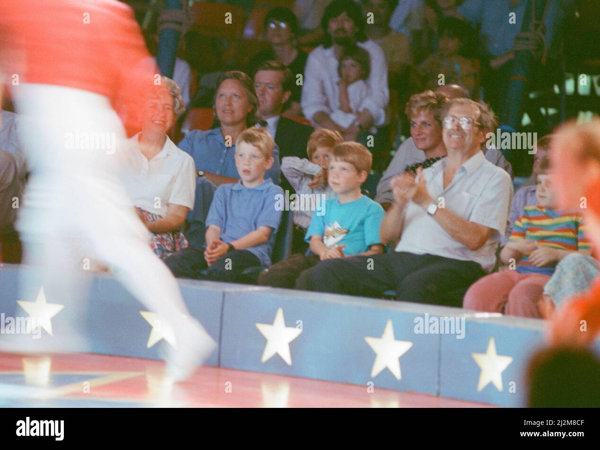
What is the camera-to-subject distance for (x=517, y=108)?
9.53 m

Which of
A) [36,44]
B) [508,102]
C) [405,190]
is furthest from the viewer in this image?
[508,102]

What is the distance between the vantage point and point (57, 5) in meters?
5.71

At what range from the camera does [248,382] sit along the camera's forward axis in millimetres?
6848

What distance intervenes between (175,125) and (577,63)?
2527mm

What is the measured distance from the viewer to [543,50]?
977 cm

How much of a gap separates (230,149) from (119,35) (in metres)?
3.66

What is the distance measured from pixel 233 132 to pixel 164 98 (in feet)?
1.73

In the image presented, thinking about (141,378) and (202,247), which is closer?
(141,378)

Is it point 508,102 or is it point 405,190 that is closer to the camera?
point 405,190

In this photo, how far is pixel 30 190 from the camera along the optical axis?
7621 millimetres

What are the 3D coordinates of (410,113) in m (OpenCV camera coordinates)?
(0.57, -0.58, 8.63)

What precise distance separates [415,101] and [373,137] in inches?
40.0

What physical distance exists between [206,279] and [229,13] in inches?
129

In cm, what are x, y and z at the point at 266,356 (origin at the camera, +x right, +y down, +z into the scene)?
(-14, 57, 722)

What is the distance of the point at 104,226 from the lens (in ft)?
18.2

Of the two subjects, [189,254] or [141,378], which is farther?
[189,254]

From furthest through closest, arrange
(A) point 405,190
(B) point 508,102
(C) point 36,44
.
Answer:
(B) point 508,102 → (A) point 405,190 → (C) point 36,44

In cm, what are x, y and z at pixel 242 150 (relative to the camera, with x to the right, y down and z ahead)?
(-31, -40, 886)

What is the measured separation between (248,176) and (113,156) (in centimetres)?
314

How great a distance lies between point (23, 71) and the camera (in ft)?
18.8

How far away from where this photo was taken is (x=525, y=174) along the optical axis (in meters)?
9.19

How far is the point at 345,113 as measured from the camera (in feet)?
32.3
